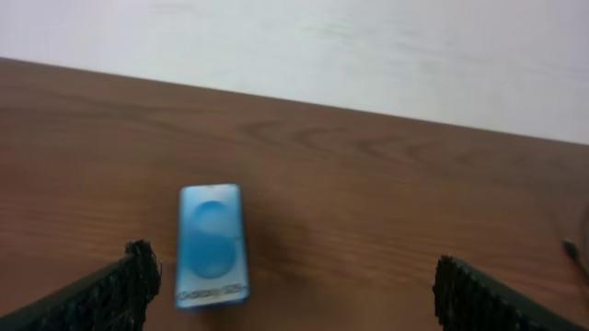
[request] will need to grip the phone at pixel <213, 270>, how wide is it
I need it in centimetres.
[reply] 7.5 cm
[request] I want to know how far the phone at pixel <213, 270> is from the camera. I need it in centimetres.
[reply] 32.7 cm
